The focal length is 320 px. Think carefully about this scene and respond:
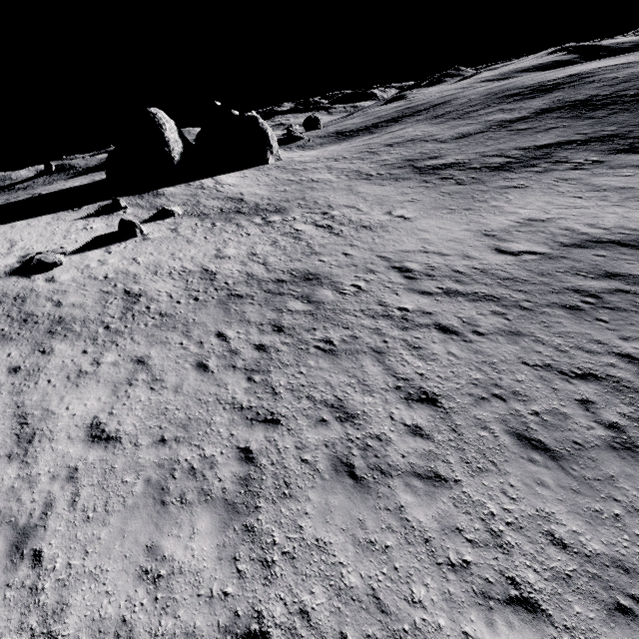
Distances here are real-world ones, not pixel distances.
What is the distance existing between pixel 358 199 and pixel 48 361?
21.9 m

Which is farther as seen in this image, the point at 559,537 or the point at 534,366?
the point at 534,366

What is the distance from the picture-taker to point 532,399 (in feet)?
26.0

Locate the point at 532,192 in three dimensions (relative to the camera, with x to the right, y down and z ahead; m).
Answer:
(13.30, -7.94, 19.94)

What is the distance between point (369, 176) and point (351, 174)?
95.7 inches

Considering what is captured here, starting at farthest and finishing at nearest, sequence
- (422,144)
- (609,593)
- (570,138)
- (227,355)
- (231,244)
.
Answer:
(422,144) > (570,138) > (231,244) > (227,355) > (609,593)

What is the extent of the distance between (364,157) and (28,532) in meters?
41.1

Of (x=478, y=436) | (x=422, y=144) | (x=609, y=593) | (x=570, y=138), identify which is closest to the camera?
(x=609, y=593)

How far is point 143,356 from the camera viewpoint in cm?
1114

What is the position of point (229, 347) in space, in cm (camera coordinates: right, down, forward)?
(-317, 100, 1120)

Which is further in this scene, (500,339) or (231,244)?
(231,244)

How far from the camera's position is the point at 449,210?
66.0ft

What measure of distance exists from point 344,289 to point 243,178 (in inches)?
1081

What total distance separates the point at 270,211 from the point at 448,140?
82.3 ft

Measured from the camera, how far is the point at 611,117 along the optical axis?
28844mm

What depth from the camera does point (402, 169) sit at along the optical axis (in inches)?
1204

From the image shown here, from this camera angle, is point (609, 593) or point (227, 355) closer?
point (609, 593)

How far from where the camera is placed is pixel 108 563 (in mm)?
5980

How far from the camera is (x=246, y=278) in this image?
52.1ft

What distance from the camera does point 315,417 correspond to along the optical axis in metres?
8.30

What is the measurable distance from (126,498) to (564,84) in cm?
6418

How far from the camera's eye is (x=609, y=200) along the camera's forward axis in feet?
55.3

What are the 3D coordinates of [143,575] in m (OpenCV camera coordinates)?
(-3.19, 4.63, 5.78)
